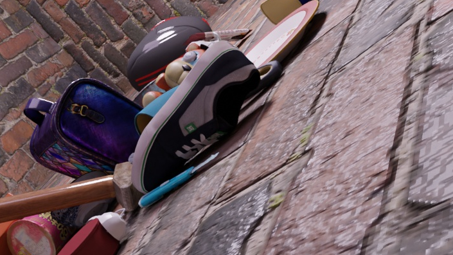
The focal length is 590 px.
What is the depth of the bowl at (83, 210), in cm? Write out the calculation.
Opposite edges: (52, 217), (106, 174)
Physical size across the line of sight ~ 11.5 cm
Size in pixels = sqrt((106 - 52)**2 + (217 - 174)**2) = 69 px
Depth = focal length * physical size / size in pixels = 590 * 11.5 / 69 = 98.3 cm
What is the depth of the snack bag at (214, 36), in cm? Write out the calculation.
Opposite edges: (187, 39), (251, 31)
Physical size across the line of sight ~ 14.8 cm
Size in pixels = sqrt((251 - 187)**2 + (39 - 31)**2) = 64 px
Depth = focal length * physical size / size in pixels = 590 * 14.8 / 64 = 136.4 cm
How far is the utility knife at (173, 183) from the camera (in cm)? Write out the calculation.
Opposite edges: (138, 203), (218, 154)
Physical size across the line of sight ~ 11.9 cm
Size in pixels = sqrt((218 - 138)**2 + (203 - 154)**2) = 94 px
Depth = focal length * physical size / size in pixels = 590 * 11.9 / 94 = 74.7 cm
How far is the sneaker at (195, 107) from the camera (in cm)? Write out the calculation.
Opposite edges: (245, 55), (139, 191)
Physical size across the line of sight ~ 22.5 cm
Size in pixels = sqrt((245 - 139)**2 + (191 - 55)**2) = 172 px
Depth = focal length * physical size / size in pixels = 590 * 22.5 / 172 = 77.2 cm
